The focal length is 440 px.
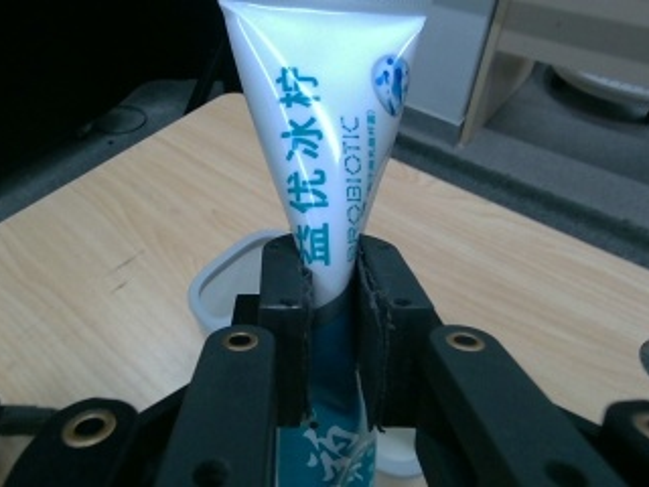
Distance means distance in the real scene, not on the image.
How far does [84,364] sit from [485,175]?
4.414 feet

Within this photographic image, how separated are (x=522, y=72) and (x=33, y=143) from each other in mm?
1716

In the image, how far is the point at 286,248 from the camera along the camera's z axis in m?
0.096

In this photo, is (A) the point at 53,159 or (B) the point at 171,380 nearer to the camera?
(B) the point at 171,380

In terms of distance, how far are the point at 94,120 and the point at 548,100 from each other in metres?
1.708

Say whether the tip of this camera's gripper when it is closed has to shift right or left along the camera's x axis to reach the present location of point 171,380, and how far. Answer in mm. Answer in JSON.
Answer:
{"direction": "left", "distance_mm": 113}

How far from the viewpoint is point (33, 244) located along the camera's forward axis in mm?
402

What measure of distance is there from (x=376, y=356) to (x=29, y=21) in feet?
4.929

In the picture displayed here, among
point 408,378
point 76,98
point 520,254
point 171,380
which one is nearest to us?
point 408,378

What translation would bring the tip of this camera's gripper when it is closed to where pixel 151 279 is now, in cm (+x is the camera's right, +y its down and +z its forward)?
(-15.3, 2.5, 26.6)

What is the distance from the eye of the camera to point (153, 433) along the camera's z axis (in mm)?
61

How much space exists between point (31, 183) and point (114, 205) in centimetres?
118.9

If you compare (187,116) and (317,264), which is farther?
(187,116)

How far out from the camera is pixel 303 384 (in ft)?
0.258

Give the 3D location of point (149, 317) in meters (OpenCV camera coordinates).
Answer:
(-0.145, 0.061, 0.352)

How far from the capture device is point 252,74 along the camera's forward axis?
8.0 cm

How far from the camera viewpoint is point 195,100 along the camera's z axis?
141.8 cm

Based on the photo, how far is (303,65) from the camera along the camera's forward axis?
0.078 meters

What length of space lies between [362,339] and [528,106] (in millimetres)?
1822

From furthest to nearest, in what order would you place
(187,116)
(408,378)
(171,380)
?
(187,116) > (171,380) > (408,378)

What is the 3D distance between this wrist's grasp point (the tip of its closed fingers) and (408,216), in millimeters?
338

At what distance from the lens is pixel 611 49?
1.142 metres

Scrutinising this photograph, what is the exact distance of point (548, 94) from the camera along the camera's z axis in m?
1.741

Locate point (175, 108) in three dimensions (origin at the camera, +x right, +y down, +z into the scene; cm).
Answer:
(-58.0, -52.5, 166.8)

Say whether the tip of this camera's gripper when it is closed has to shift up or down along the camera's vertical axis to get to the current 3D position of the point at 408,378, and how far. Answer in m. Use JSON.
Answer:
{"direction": "down", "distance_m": 0.017}

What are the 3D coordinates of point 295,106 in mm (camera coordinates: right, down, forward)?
(-5, -25, 80)

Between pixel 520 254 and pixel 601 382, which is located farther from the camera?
pixel 520 254
